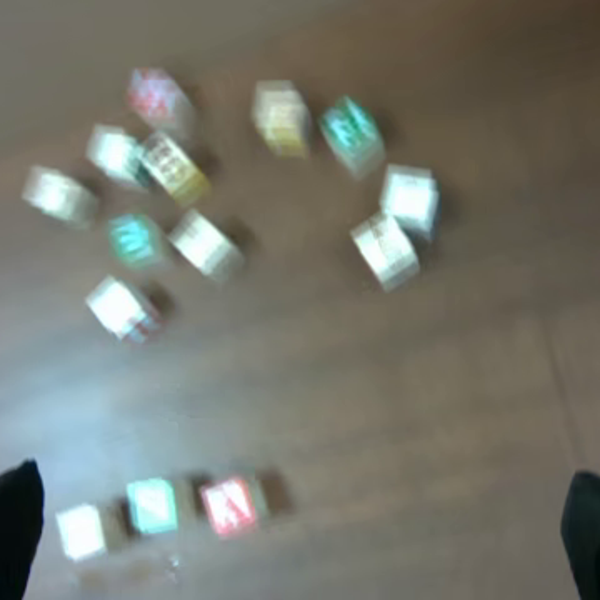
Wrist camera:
<question>If you push the plain whitish cube at (x=410, y=192) toward the centre of the photo, on which side of it are you, left or right?</question>
<answer>right</answer>
<question>Reading the photo as a north-up map, which of the green-faced cube at (x=347, y=124) or the stray cube at (x=384, y=244) would you reach first when walking in from its northern edge?</question>
<answer>the green-faced cube</answer>
